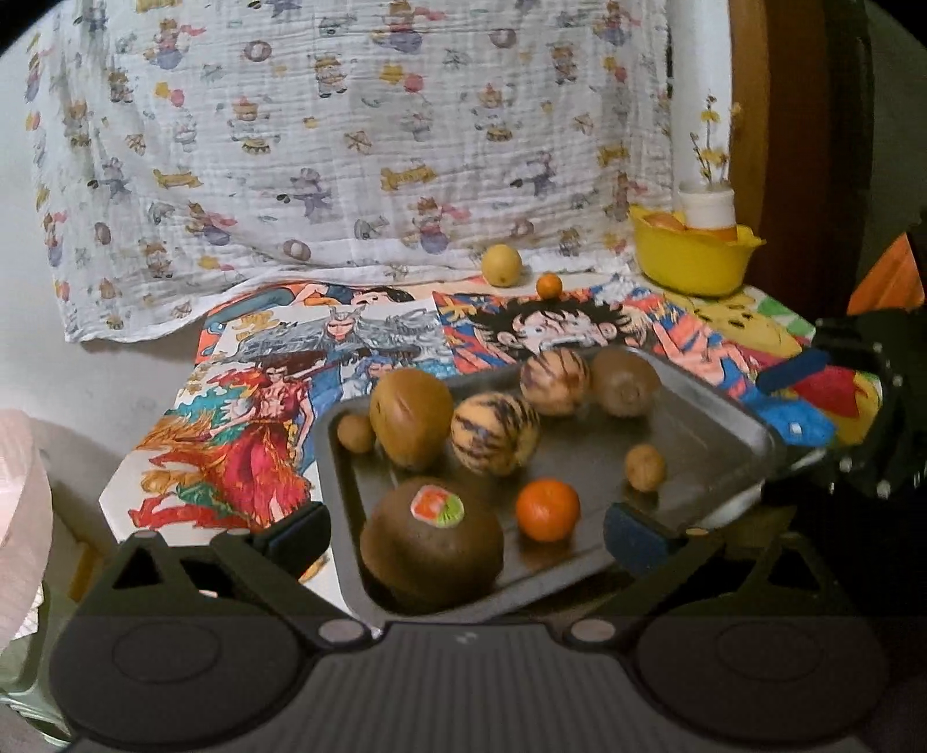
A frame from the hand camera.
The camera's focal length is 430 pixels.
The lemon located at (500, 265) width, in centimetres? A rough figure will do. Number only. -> 6
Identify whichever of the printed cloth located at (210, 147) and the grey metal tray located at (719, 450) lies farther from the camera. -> printed cloth
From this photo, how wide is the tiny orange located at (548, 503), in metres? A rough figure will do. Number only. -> 0.03
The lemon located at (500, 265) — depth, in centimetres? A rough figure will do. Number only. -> 54
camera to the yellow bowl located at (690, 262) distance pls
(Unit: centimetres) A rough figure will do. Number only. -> 50
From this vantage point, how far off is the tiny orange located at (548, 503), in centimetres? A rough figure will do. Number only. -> 21
